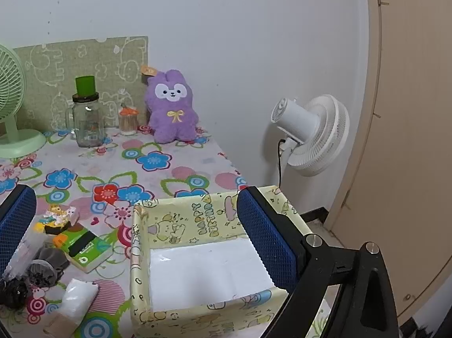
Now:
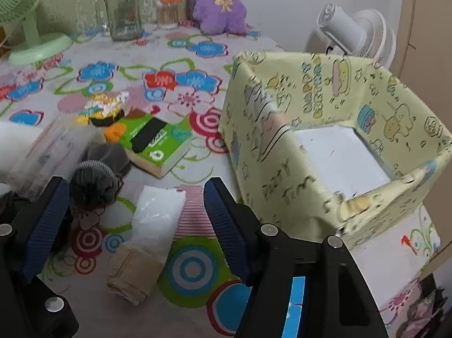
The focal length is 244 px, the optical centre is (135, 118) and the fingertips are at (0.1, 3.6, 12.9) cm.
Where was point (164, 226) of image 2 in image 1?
[80, 303]
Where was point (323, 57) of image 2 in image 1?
[214, 196]
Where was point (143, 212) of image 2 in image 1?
[68, 293]
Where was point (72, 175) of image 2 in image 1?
[28, 267]
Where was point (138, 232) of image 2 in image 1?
[64, 305]
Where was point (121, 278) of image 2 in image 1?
[50, 328]
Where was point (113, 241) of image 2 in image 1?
[52, 307]
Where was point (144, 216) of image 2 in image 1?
[69, 296]
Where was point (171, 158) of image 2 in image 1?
[94, 262]
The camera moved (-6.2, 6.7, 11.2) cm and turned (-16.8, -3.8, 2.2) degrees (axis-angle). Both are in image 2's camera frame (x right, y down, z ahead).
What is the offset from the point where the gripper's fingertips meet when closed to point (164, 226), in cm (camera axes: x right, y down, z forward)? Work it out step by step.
In image 1: (80, 303)
Lens distortion: too large to triangulate
Depth by eye: about 16.3 cm
Right of the camera: about 2.1 cm
Down from the camera: about 7.8 cm
Offset = (right, down, depth) - fingertips = (2.1, 7.8, 16.3) - (0.1, 3.6, 12.9) = (2.0, 4.2, 3.4) cm
If I closed now, would that point be between the fingertips? no
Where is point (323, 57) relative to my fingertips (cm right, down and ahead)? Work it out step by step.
In image 1: (214, 196)
Lens distortion: too large to triangulate
Depth by eye: about 17.6 cm
Right of the camera: about 18.0 cm
Down from the camera: about -5.9 cm
Offset = (right, down, depth) - fingertips = (18.0, -5.9, 17.6) - (0.1, 3.6, 12.9) = (17.9, -9.5, 4.7) cm
If I closed now, would that point be between the fingertips? no
